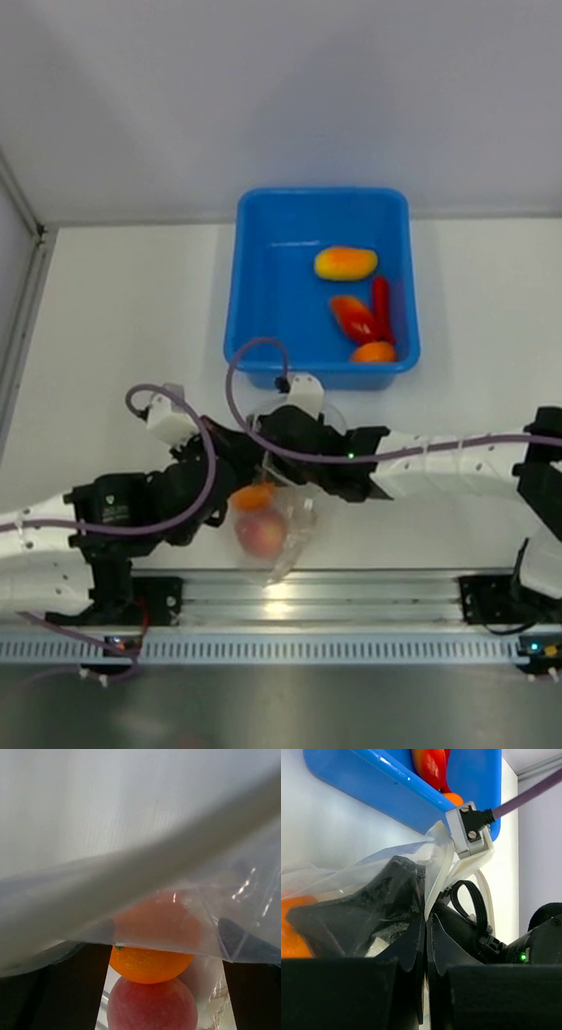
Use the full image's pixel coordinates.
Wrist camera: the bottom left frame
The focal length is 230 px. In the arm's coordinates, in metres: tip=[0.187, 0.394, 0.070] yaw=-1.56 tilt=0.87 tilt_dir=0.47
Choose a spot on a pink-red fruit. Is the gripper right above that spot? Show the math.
Pink-red fruit: at (154, 1004)
Spot straight below the gripper: (195, 908)
Offset right in the picture ≈ -0.007 m
Offset up in the picture ≈ -0.058 m
Picture right, in the arm's axes = (cos(yaw), sin(yaw)) = (cos(-1.56), sin(-1.56)) = (0.011, -1.000)
Picture up, in the arm's axes = (-sin(yaw), cos(yaw)) = (1.000, 0.011)
Move = offset right × picture right + offset up × picture up = -0.007 × (0.011, -1.000) + (-0.058) × (1.000, 0.011) = (-0.058, 0.006) m
Target = tip + move = (0.187, 0.394) + (-0.058, 0.006) = (0.129, 0.400) m
Distance to move = √((-0.058)² + 0.006²) = 0.058 m
Lined up (within 0.02 m)? 0.058 ≥ 0.02, so no
